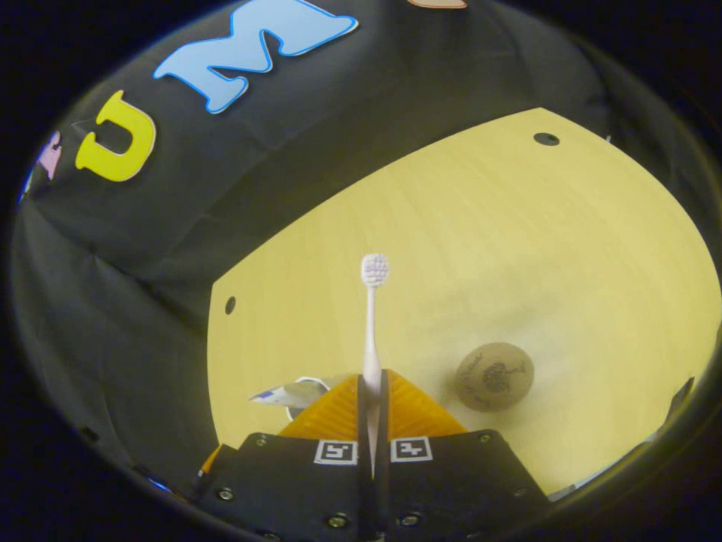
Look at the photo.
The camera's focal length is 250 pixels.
Roughly how far is the coaster located at column 494, row 376 from the spot at pixel column 246, row 153 in the actual scene?
about 62.0 cm

Determine whether the spot at pixel column 390, row 232 is positioned farther from the camera than the coaster located at column 494, row 376.
yes

The spot at pixel column 504, row 336 further away than the spot at pixel column 327, row 350?
no

